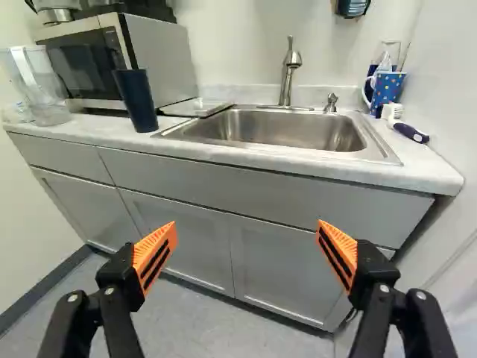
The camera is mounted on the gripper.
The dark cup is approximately 0.079m in width.
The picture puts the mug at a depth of 0.607m.
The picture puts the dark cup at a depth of 0.502m.
